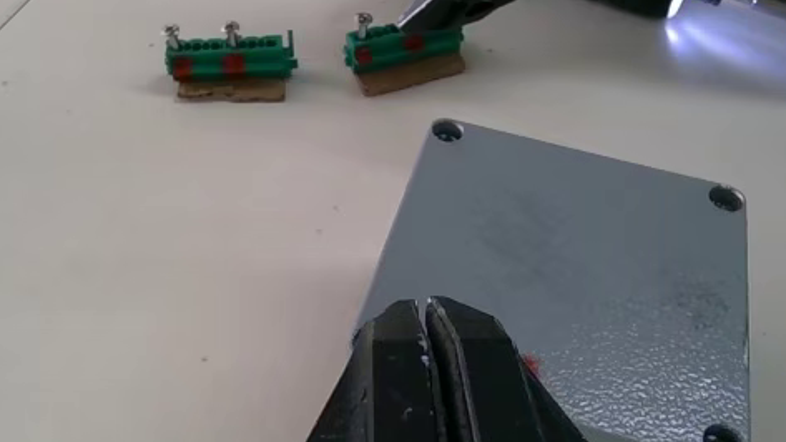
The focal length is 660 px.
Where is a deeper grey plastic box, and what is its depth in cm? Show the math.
Position in the image: (609, 261)
Edge pixels: (372, 283), (748, 374)
Span in pixels = √((748 − 372)² + (374 − 283)²) = 387 px
Real span ≈ 7.4 cm
Depth = focal length × real span / span in pixels = 660 × 7.4 / 387 = 12.6 cm
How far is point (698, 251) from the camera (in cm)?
14.1
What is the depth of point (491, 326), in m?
0.08
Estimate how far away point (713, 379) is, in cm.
12.3
